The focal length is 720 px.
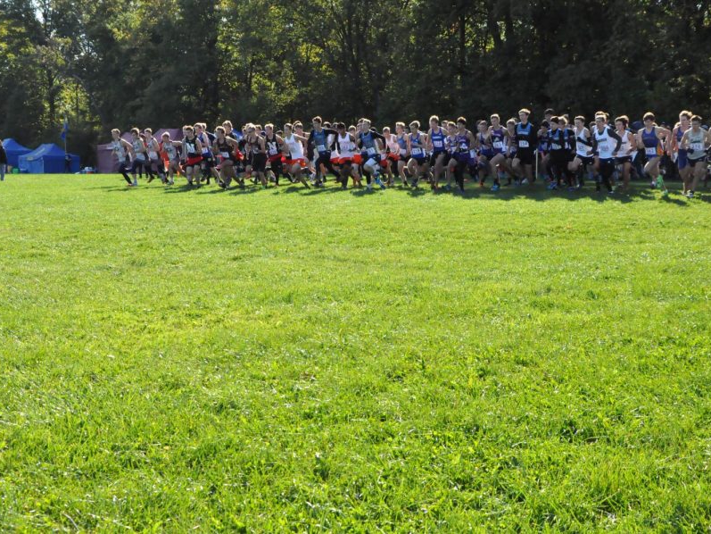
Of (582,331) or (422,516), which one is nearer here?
(422,516)

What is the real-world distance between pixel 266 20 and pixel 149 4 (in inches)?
674

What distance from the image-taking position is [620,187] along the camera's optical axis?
18.2 metres

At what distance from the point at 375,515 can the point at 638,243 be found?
808cm

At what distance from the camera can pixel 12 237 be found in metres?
11.4

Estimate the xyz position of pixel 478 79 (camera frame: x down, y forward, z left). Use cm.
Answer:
(-952, 3647, -627)

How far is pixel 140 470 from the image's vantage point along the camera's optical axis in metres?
3.62

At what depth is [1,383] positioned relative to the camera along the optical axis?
15.4 feet

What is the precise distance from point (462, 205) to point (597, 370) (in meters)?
10.5

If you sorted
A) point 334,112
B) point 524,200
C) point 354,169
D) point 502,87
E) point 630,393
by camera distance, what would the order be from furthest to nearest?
point 334,112 → point 502,87 → point 354,169 → point 524,200 → point 630,393

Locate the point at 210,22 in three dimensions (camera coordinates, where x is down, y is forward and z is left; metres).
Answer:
(-18.89, 55.33, 11.19)

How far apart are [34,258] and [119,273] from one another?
1878 millimetres

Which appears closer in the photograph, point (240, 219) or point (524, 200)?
point (240, 219)

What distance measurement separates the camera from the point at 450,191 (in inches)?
750

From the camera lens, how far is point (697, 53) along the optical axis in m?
27.0

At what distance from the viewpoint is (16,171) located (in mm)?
52017

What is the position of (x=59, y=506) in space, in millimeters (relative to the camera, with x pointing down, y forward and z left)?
(1098, 3273, 1358)

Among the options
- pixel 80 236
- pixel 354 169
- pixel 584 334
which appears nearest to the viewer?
pixel 584 334

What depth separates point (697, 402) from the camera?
14.1 feet

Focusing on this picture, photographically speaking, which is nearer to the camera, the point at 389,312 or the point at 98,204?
the point at 389,312

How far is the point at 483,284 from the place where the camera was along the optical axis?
763 centimetres

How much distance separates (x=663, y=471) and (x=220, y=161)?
68.2 ft

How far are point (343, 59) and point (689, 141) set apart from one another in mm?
33951
